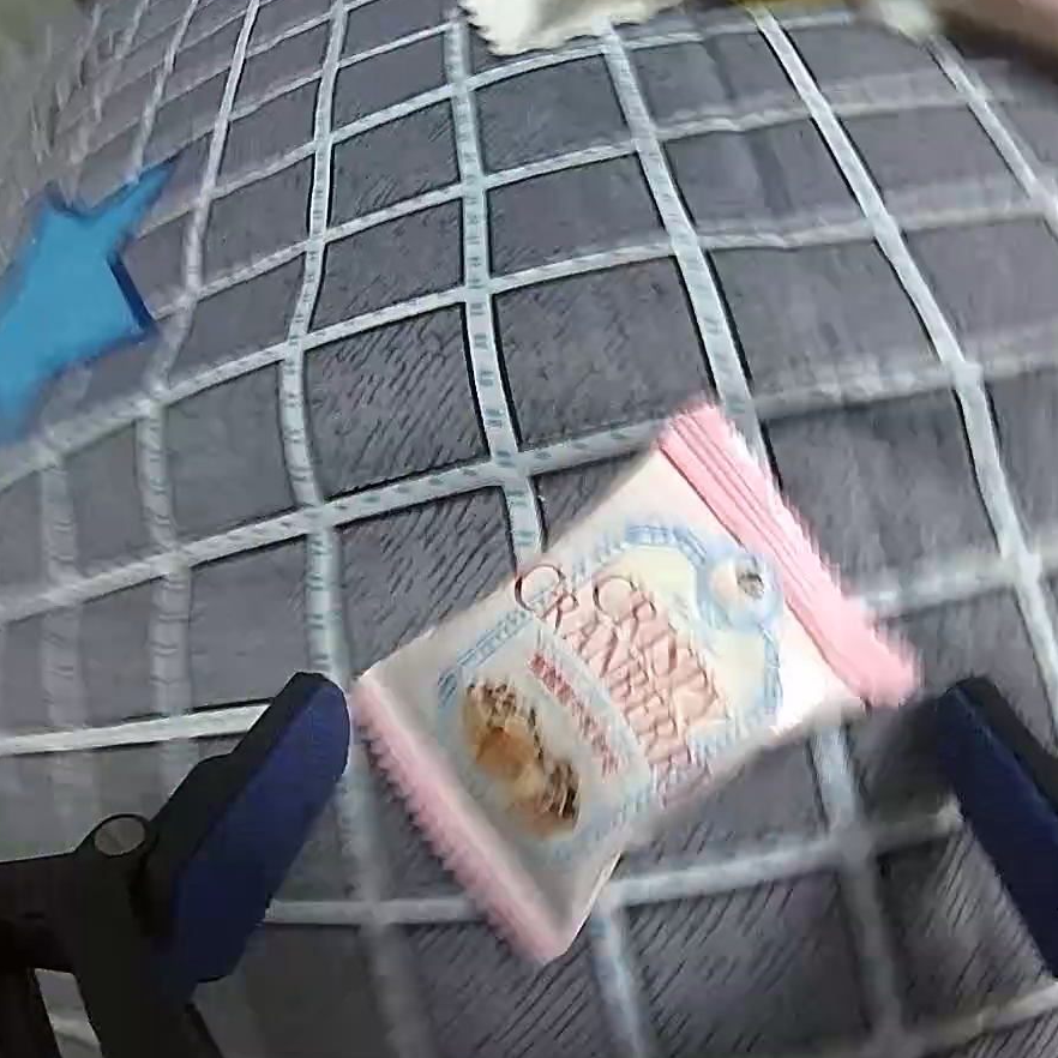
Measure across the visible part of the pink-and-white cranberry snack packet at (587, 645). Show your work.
Physical size ≈ 4.9 cm
Edge pixels: (525, 564), (702, 794)
Size in the image = √((702 − 525)² + (794 − 564)²) = 290 px
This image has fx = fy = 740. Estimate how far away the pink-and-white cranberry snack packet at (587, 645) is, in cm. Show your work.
Distance = focal length × physical size ÷ size in the image = 740 × 4.9 ÷ 290 = 12.5 cm
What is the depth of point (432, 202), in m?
0.163
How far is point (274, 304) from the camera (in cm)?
16.1
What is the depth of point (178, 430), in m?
0.151
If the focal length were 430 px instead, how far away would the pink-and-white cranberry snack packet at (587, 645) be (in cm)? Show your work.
Distance = focal length × physical size ÷ size in the image = 430 × 4.9 ÷ 290 = 7.3 cm
